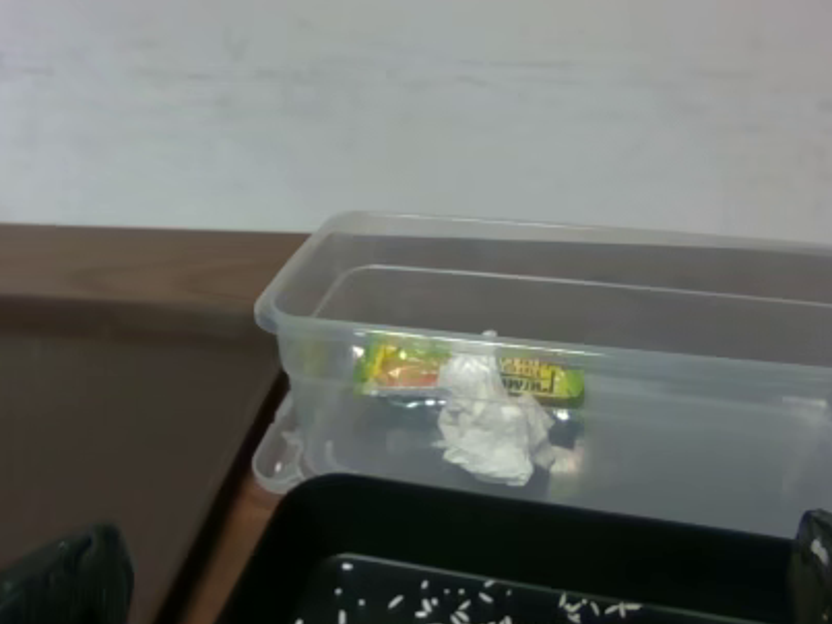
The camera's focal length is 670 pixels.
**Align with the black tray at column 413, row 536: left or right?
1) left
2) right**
1) left

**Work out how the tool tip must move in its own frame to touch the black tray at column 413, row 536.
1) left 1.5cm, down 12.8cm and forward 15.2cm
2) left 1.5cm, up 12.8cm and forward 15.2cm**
1) left 1.5cm, down 12.8cm and forward 15.2cm

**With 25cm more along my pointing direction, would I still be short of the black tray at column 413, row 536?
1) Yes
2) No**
2) No

